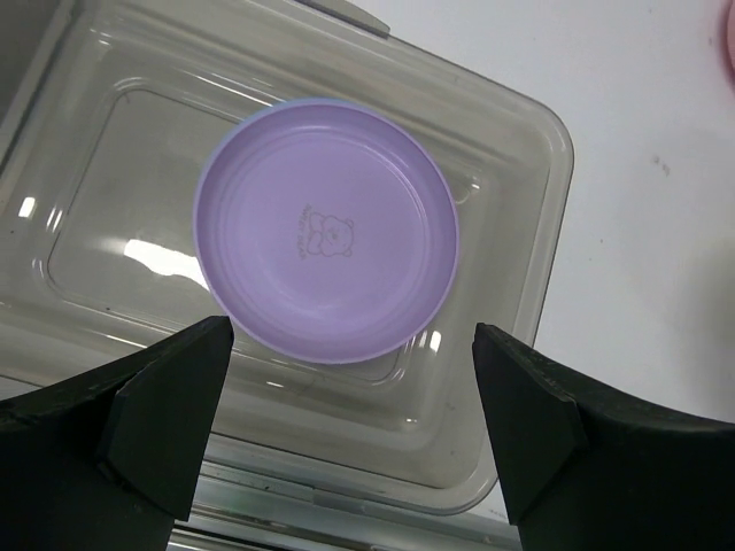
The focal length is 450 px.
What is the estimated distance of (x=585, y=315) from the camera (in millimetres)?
430

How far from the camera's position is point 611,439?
0.213ft

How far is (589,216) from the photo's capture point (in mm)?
442

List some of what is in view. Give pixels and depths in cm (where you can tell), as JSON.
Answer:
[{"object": "purple plate", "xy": [325, 230], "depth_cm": 32.7}, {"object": "clear plastic bin", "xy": [505, 218]}]

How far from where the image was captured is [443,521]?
386mm

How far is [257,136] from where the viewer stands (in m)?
0.325

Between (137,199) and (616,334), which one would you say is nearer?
(137,199)

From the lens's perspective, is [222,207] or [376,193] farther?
[376,193]

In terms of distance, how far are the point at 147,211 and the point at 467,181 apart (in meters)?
0.275

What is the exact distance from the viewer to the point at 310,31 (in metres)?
0.323

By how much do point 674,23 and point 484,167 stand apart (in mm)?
298

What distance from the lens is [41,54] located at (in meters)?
0.350

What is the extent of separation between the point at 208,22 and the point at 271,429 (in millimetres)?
342

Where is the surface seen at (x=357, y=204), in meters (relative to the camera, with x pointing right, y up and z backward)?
(-0.007, 0.056, -0.335)

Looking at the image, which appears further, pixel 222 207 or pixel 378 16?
pixel 378 16

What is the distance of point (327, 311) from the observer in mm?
319

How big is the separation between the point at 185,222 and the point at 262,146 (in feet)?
0.303

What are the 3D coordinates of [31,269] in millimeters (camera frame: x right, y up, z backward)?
(-252, 8, -335)
